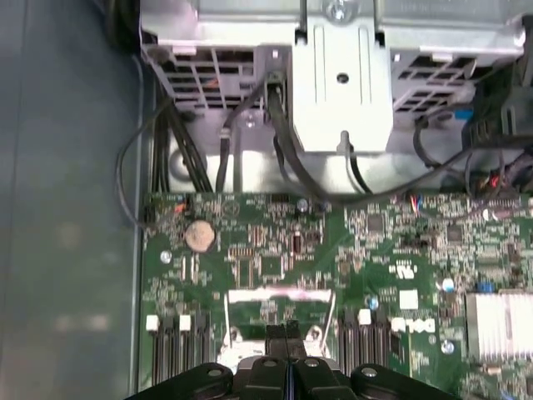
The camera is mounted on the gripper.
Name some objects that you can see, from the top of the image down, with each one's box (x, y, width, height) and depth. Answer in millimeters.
black cable: [268, 91, 205, 116]; 165 mm
black cable: [115, 98, 57, 132]; 221 mm
black cable: [413, 103, 58, 65]; 231 mm
black cable: [167, 107, 46, 85]; 244 mm
black cable: [151, 116, 10, 76]; 245 mm
black cable: [159, 118, 11, 74]; 249 mm
black cable: [215, 138, 16, 54]; 250 mm
black cable: [347, 144, 26, 50]; 240 mm
black cable: [464, 152, 12, 47]; 233 mm
green circuit board: [139, 193, 394, 207]; 231 mm
silver heat sink: [466, 293, 67, 69]; 222 mm
black memory slot: [197, 313, 17, 50]; 207 mm
black memory slot: [162, 328, 10, 54]; 217 mm
black memory slot: [172, 329, 8, 47]; 217 mm
black memory slot: [157, 331, 8, 52]; 217 mm
black memory slot: [180, 331, 15, 41]; 218 mm
black memory slot: [152, 332, 7, 54]; 216 mm

